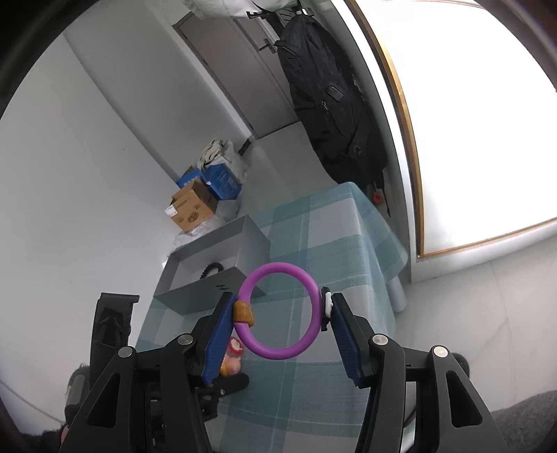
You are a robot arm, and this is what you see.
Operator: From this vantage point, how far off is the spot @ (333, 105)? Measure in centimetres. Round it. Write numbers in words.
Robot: thirty-six centimetres
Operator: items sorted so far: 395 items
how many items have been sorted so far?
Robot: 395 items
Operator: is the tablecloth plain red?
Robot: no, it's checked blue-green
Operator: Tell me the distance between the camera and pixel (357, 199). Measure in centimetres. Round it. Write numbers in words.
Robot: thirty-one centimetres
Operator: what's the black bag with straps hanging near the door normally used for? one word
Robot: carrying
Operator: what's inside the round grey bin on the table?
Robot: the grey bin is rectangular, not round; there's a black ring-shaped thing in it
